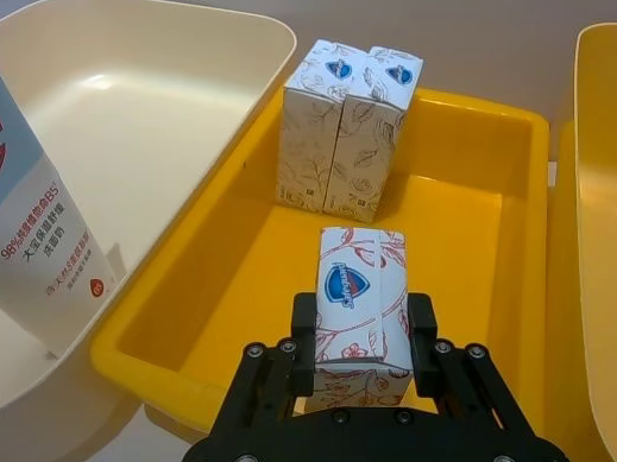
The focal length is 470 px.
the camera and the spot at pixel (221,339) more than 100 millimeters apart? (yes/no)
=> yes
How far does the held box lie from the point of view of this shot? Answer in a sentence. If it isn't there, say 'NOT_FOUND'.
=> The camera is 170 millimeters from the held box.
